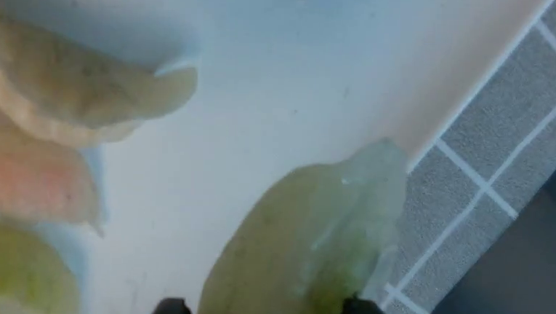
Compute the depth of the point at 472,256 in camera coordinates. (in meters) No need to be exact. 0.24 meters.
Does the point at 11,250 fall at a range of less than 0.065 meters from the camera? No.
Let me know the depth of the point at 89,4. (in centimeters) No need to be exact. 16 centimeters.
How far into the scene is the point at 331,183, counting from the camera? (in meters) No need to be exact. 0.12 meters.
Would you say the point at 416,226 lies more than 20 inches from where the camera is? No.
